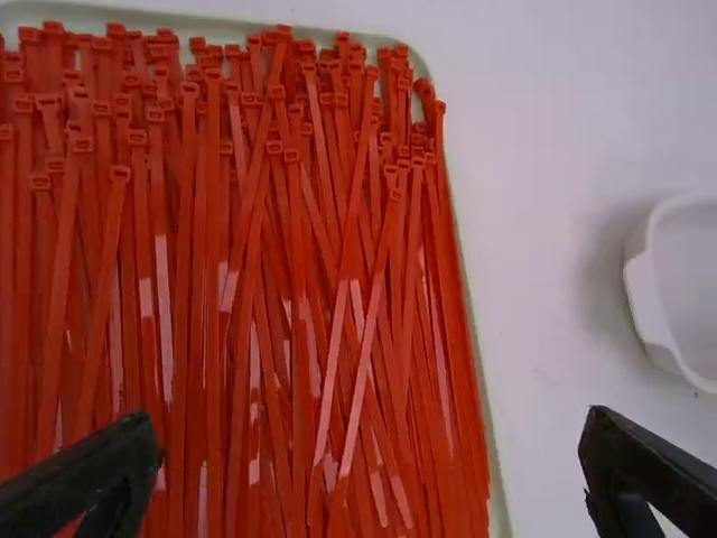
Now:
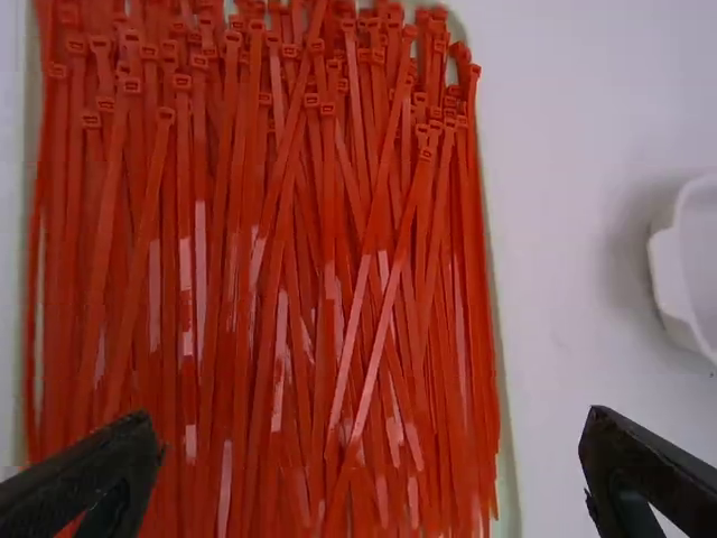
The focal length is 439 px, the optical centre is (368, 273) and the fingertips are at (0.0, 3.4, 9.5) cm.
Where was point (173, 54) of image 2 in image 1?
[126, 109]
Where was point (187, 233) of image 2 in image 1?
[149, 291]
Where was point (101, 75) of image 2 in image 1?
[49, 135]
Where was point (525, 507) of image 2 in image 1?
out of view
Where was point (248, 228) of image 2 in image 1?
[214, 279]
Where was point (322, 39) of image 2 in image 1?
[282, 85]
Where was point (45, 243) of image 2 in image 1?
out of view
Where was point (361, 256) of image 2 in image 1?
[334, 303]
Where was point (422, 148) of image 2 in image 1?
[391, 188]
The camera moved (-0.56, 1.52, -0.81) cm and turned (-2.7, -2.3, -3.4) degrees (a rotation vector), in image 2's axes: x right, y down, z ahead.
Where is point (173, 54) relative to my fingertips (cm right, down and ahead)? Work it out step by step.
Match in image 1: (126, 109)
Lens distortion: small
Corrected for the turn = (126, 109) rotated by (2.7, 2.3, 3.4) degrees = (155, 75)
Parallax in y = 75 - 54 = 21 px
Pixels from centre = 75 - 273 = -198 px
Depth = (focal length * move down - pixels from centre * move ahead) / parallax = (439 * 1.52 - (-198) * (-0.81)) / 21 = (667.28 - 160.38) / 21 = 506.9 / 21 = 24.1 cm
Right of the camera: about -10.9 cm
Down from the camera: about -12.2 cm
From the fingertips = (right, down, depth) - fingertips = (-10.9, -12.2, 24.1) - (0.0, 3.4, 9.5) = (-10.9, -15.6, 14.6) cm
Between the fingers? no
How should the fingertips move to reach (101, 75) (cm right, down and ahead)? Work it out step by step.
Match in image 1: (49, 135)
Lens distortion: small
Corrected for the turn = (49, 135) rotated by (2.7, 2.3, 3.4) degrees = (79, 98)
Parallax in y = 98 - 75 = 23 px
Pixels from centre = 98 - 273 = -175 px
Depth = (focal length * move down - pixels from centre * move ahead) / parallax = (439 * 1.52 - (-175) * (-0.81)) / 23 = (667.28 - 141.75) / 23 = 525.53 / 23 = 22.8 cm
Right of the camera: about -14.1 cm
Down from the camera: about -10.4 cm
From the fingertips = (right, down, depth) - fingertips = (-14.1, -10.4, 22.8) - (0.0, 3.4, 9.5) = (-14.1, -13.8, 13.3) cm
Between the fingers? no
